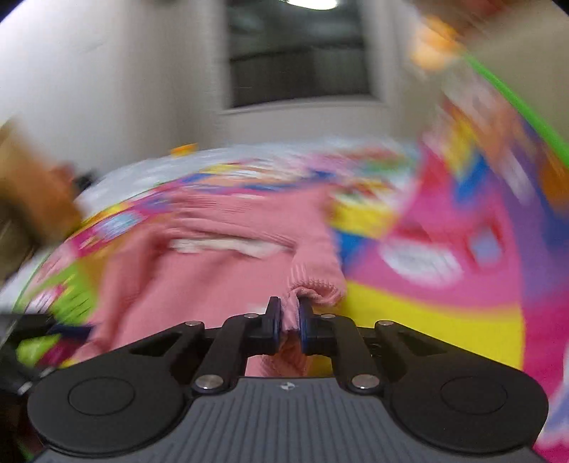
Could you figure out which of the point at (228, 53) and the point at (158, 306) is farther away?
The point at (228, 53).

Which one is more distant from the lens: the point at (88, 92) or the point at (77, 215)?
The point at (88, 92).

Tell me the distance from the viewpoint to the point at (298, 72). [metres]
2.02 m.

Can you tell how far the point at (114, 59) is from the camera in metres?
1.40 m.

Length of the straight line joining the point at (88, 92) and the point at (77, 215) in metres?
1.60 m.

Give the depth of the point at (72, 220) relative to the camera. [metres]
0.50 m.

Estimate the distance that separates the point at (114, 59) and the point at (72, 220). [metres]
1.87 m.

